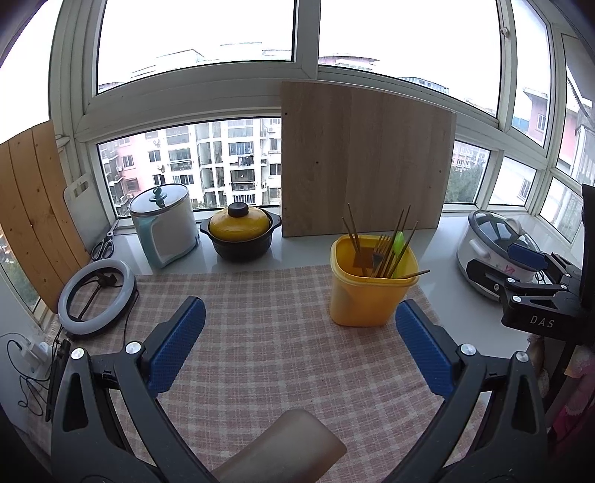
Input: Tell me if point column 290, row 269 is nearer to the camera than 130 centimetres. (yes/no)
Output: Yes
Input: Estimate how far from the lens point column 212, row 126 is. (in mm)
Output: 561 millimetres
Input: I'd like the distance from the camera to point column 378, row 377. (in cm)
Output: 31.2 centimetres
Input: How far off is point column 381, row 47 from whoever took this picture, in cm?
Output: 48.7 centimetres
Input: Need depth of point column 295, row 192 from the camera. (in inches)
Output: 23.0 inches
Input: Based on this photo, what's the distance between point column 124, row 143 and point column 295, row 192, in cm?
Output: 56.6 centimetres
